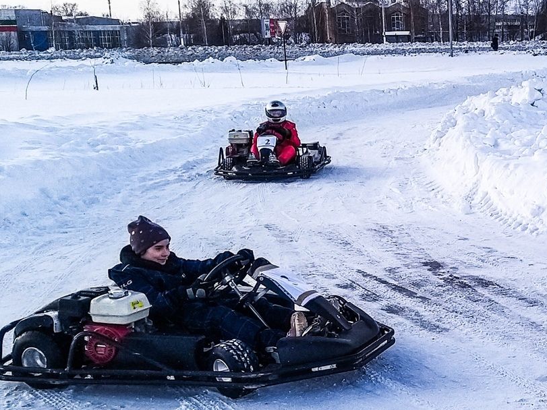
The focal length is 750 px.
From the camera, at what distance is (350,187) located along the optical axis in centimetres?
1146

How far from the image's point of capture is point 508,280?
22.1 feet

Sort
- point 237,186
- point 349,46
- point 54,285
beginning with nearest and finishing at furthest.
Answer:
1. point 54,285
2. point 237,186
3. point 349,46

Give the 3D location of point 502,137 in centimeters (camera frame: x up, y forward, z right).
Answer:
(109, 1208, 367)

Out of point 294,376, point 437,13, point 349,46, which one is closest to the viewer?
point 294,376

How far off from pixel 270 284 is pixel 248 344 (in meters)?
0.50

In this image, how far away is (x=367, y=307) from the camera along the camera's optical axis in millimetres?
6306

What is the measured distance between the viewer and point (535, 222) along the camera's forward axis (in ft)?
27.3

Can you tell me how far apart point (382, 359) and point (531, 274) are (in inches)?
92.6

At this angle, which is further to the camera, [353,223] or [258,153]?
[258,153]

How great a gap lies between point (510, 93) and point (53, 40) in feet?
224

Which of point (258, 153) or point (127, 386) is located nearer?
point (127, 386)

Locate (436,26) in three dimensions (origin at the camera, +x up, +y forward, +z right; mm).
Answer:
(16519, 69611, 15052)

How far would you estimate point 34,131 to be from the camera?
14340 mm

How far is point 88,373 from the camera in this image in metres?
4.89

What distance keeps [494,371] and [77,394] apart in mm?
2711

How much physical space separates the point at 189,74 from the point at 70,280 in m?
31.3

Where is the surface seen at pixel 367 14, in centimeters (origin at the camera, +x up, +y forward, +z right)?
(1807, 7134, 896)

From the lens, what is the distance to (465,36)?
63.1m

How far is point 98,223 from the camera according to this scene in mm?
9733

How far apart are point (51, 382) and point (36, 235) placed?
14.7 feet

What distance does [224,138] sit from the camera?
666 inches

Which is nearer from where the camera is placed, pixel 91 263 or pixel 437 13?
pixel 91 263
